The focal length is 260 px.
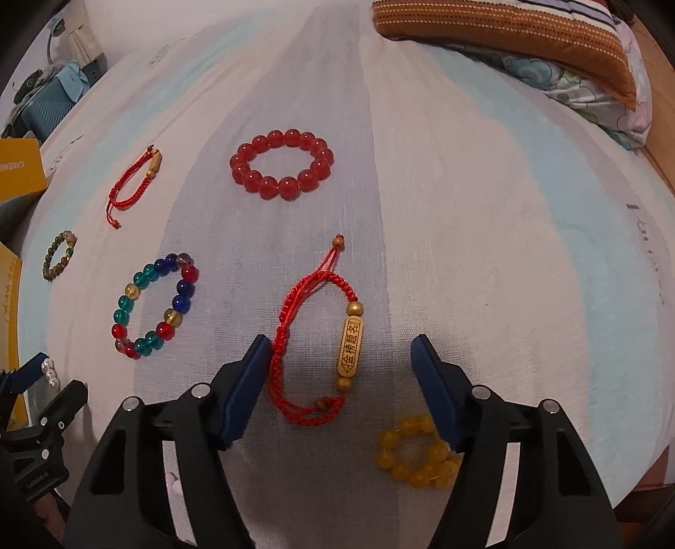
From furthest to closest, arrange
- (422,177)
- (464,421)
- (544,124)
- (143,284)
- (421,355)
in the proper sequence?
(544,124) → (422,177) → (143,284) → (421,355) → (464,421)

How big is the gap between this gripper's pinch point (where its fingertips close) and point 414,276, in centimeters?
5.0

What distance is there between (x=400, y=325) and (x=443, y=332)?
0.02m

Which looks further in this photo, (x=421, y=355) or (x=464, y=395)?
(x=421, y=355)

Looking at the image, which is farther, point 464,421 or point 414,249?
point 414,249

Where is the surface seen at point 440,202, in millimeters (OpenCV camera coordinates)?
(61, -46, 154)

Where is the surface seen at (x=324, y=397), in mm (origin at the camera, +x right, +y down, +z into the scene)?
(-9, 54, 106)

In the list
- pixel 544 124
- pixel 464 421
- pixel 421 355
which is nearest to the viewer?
pixel 464 421

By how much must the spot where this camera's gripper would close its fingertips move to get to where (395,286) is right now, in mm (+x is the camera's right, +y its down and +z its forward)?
(24, -31, 0)

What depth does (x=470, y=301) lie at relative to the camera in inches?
4.94

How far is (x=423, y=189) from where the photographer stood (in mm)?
159

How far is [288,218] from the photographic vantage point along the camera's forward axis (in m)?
0.15

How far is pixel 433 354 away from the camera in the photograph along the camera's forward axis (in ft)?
0.30

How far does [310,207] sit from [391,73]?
278 mm

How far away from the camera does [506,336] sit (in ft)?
0.38

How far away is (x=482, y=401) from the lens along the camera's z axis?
0.07 meters

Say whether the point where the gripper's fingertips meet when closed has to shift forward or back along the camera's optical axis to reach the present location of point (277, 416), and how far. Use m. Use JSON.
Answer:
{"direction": "back", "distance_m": 0.027}

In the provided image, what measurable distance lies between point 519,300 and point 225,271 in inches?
6.59

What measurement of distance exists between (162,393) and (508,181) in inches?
10.79

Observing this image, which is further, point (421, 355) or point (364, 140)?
point (364, 140)

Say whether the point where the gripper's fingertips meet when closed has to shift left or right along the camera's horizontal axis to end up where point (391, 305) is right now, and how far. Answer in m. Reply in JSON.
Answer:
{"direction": "right", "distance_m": 0.022}

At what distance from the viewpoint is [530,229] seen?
0.481 feet

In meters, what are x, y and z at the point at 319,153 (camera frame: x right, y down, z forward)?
(-0.018, -0.086, 0.168)

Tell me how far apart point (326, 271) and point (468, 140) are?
0.591 ft

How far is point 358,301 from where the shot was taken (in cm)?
12.6

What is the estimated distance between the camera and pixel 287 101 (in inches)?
8.70

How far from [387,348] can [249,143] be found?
0.568ft
